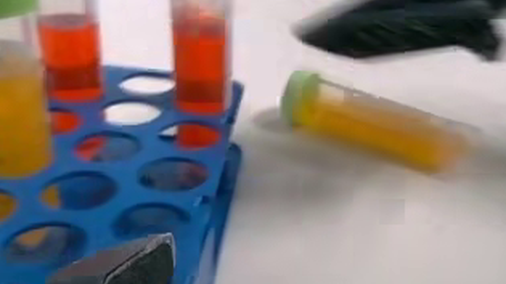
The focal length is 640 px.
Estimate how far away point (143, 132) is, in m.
0.289
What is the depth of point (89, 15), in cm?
29.2
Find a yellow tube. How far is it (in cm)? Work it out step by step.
Position in the image: (373, 121)
Endpoints: (282, 92), (457, 157)
Apparent size = sqrt((457 - 282)^2 + (157 - 92)^2) = 187 px
Actual size ≈ 11.0 cm
Distance = focal length * actual size / apparent size = 640 * 11.0 / 187 = 37.6 cm
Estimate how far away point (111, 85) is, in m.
0.319
